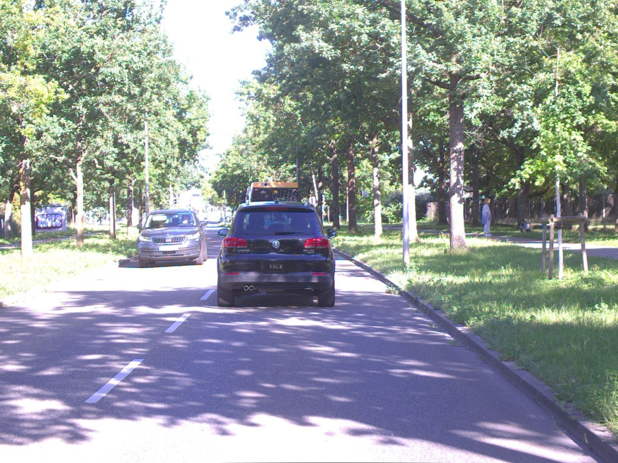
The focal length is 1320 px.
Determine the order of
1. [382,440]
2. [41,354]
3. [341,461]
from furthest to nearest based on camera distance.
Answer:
1. [41,354]
2. [382,440]
3. [341,461]

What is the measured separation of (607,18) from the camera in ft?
104

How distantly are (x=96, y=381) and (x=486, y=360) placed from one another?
4.20 meters

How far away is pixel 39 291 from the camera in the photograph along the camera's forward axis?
25.5m

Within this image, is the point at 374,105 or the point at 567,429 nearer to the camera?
the point at 567,429

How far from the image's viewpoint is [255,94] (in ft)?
233

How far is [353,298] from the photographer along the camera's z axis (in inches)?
902

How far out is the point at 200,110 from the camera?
76.9m

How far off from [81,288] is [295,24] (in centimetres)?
1329

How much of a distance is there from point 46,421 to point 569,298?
1101 centimetres

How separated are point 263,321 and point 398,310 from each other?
278 cm

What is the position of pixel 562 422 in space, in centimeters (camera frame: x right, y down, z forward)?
(187, 140, 976)

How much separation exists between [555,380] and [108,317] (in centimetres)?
977

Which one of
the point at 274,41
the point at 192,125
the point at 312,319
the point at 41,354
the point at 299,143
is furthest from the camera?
the point at 299,143

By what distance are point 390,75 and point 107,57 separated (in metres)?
8.97

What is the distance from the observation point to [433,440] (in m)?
8.92

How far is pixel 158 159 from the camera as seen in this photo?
65497 millimetres

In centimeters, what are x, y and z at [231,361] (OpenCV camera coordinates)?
(-79, 131, 1347)

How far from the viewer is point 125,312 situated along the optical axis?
20079 mm

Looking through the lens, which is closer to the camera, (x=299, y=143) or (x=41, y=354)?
(x=41, y=354)

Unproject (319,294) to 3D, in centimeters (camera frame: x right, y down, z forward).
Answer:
(16, 95, 2011)

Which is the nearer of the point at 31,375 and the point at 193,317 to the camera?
the point at 31,375

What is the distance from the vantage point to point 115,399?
35.0ft
